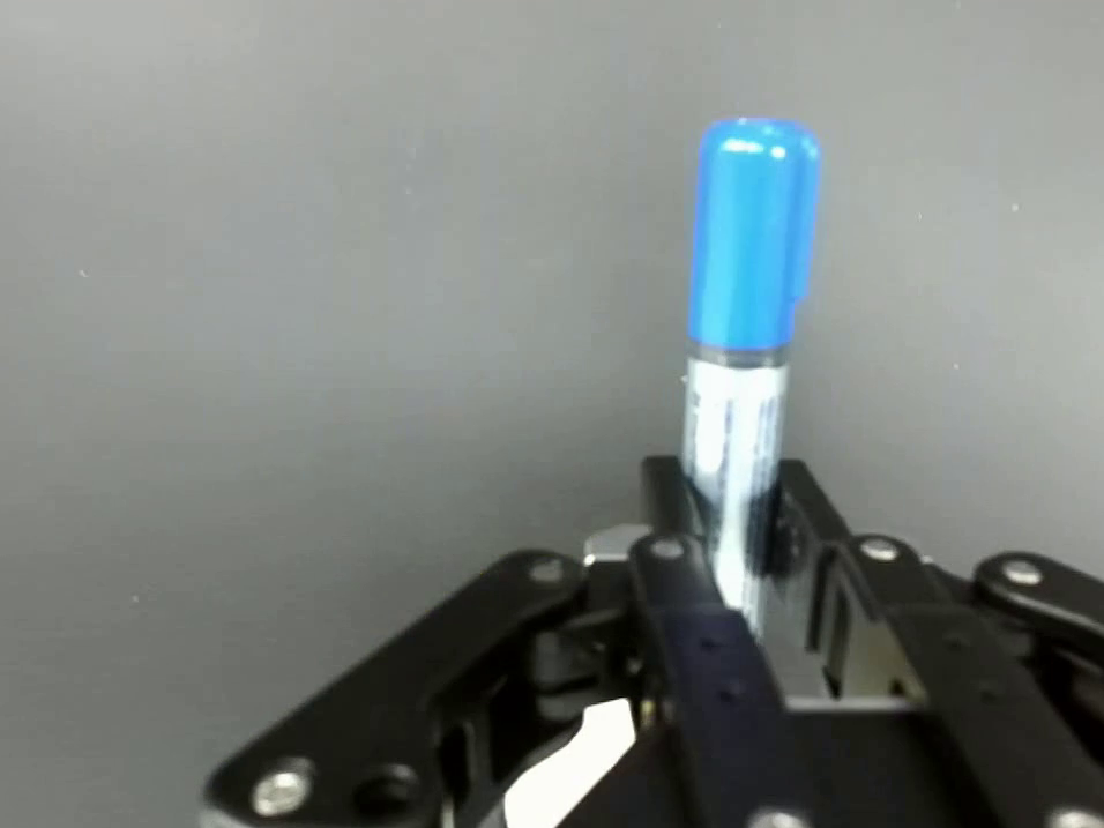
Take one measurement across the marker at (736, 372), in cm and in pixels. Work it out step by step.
Real size ≈ 1.7 cm
Edges: (687, 369), (786, 377)
Apparent size = √((786 - 687)² + (377 - 369)²) = 99 px
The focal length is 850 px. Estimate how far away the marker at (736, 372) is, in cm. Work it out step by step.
Depth = focal length × real size / apparent size = 850 × 1.7 / 99 = 14.6 cm
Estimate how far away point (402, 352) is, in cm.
32.7
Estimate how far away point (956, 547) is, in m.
0.32
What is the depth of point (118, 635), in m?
0.35
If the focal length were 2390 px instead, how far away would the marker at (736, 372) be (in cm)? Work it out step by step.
Depth = focal length × real size / apparent size = 2390 × 1.7 / 99 = 41.0 cm
